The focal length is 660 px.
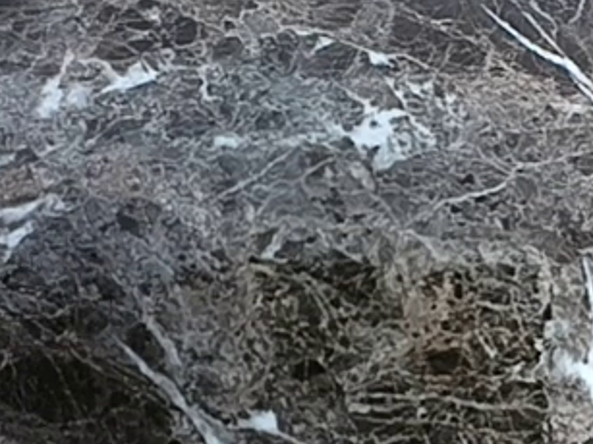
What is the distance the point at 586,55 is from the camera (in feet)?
0.955

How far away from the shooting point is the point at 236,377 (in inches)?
7.64

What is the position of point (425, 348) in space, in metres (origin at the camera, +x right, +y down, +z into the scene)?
(0.042, 0.042, 0.212)

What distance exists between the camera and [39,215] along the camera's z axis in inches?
7.82

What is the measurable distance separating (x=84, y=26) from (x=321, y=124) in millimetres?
95

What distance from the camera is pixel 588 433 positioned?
8.43 inches

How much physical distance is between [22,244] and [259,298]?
3.01 inches

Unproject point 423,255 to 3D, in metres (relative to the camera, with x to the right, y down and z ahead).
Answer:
(0.044, 0.012, 0.226)

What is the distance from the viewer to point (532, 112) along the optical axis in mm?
266

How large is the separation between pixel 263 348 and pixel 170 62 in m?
0.106

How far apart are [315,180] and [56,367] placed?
0.344 feet

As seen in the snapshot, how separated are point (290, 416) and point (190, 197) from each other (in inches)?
2.99

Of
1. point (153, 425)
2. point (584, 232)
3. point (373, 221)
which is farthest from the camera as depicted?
point (584, 232)

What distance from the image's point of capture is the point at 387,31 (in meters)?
0.262

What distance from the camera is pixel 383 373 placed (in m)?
0.205

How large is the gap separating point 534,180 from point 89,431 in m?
0.187

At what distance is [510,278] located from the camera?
23.1 cm

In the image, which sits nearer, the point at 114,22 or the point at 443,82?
the point at 114,22

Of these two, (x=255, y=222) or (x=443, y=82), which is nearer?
(x=255, y=222)

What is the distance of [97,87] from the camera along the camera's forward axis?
22.1cm

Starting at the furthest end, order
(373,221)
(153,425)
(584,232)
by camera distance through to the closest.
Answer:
(584,232), (373,221), (153,425)

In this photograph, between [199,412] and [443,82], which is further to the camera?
[443,82]

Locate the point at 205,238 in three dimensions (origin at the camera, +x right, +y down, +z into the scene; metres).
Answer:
(-0.029, 0.005, 0.209)
